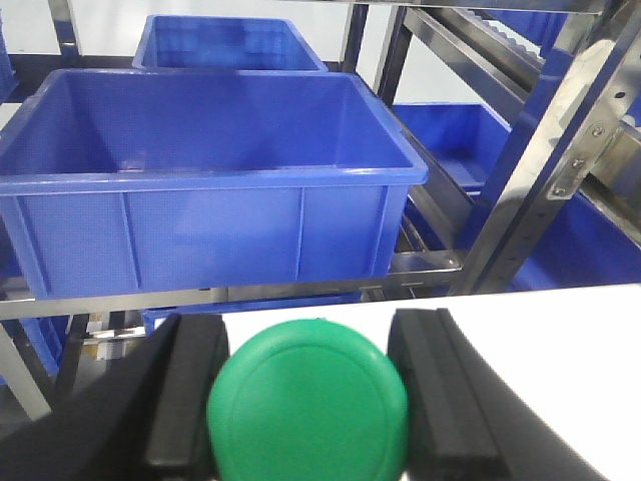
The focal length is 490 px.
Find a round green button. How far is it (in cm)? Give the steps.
Pixel: (307, 406)
Edges: (209, 399), (407, 399)
Span in pixels = 407 − 209 = 198 px
Physical span ≈ 3.6 cm
Depth = focal length × physical span ÷ span in pixels = 490 × 3.6 ÷ 198 = 8.9 cm
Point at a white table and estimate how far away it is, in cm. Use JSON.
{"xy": [561, 331], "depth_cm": 58.5}
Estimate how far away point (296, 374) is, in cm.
9.3
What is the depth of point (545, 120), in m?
0.549
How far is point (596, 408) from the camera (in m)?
0.518
